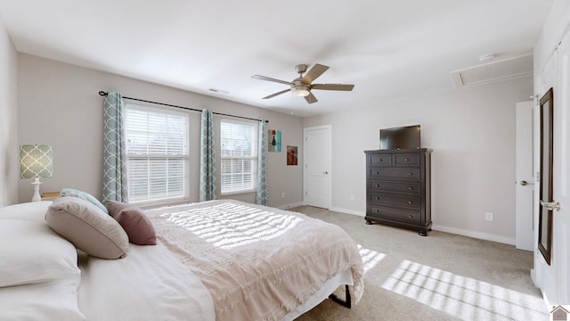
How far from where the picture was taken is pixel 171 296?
98cm

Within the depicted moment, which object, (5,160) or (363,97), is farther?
(363,97)

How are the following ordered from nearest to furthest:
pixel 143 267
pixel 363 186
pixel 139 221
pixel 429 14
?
pixel 143 267
pixel 139 221
pixel 429 14
pixel 363 186

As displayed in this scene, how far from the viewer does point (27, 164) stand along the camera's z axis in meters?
2.24

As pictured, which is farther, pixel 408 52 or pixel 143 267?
pixel 408 52

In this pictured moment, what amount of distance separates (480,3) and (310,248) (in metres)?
2.30

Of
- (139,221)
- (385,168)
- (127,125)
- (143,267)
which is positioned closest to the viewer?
(143,267)

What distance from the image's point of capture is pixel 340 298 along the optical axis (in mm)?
2057

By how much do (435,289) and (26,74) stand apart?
16.3 ft

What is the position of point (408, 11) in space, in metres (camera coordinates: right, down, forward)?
(1.02, -1.23, 1.88)

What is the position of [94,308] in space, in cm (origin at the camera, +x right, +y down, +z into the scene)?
(-71, 56, 85)

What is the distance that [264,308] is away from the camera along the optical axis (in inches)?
48.1

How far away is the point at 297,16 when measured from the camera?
195 centimetres

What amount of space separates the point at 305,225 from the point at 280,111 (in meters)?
3.92

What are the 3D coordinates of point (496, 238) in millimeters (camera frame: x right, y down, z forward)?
(3202, 1180, 3449)

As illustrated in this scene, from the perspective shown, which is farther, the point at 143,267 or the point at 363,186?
the point at 363,186

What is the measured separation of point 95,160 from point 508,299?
483 cm

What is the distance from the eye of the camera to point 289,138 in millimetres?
5824

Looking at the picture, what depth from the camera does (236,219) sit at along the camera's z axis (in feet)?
7.23

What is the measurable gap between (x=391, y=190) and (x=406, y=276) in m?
1.91

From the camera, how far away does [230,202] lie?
3.04 metres

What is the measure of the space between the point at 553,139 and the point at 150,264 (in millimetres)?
2785

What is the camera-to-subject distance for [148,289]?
994 millimetres
